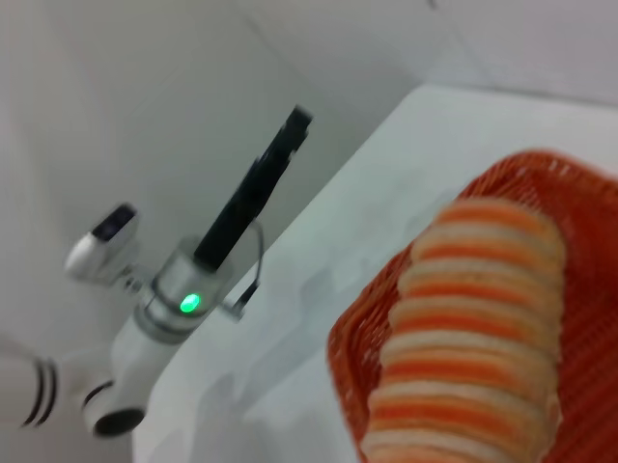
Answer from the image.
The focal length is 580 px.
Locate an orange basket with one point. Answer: <352, 358>
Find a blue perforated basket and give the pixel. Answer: The camera can't see the blue perforated basket from here.
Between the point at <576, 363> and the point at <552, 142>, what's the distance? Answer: Roughly 21.4 cm in a straight line.
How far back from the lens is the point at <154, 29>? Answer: Approximately 100.9 cm.
